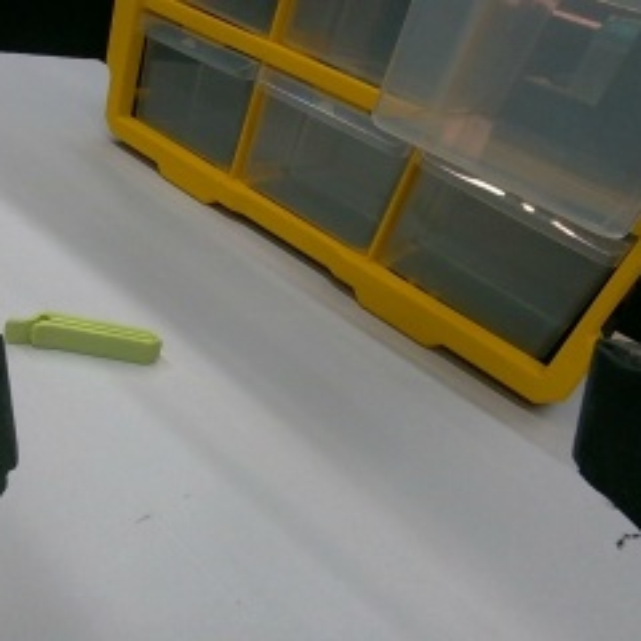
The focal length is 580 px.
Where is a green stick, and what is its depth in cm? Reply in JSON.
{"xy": [84, 337], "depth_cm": 25.4}
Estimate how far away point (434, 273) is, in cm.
34.6
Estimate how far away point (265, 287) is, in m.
0.355
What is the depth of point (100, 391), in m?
0.243
